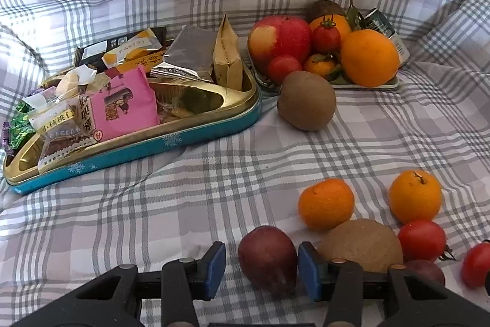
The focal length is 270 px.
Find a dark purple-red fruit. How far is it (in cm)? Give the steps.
Location: (269, 257)
Endpoints: (267, 225), (267, 292)
Span in the image = 292 − 225 = 67 px
Real span ≈ 3.8 cm
Depth = focal length × real span / span in the image = 270 × 3.8 / 67 = 15.3 cm
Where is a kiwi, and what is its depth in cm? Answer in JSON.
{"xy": [362, 244], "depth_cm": 14.1}
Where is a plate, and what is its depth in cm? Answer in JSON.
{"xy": [387, 85], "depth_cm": 29.5}
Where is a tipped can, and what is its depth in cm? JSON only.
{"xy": [387, 30], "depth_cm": 33.5}
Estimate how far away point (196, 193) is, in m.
0.214
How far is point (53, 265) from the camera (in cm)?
16.8
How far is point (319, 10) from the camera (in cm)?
32.4
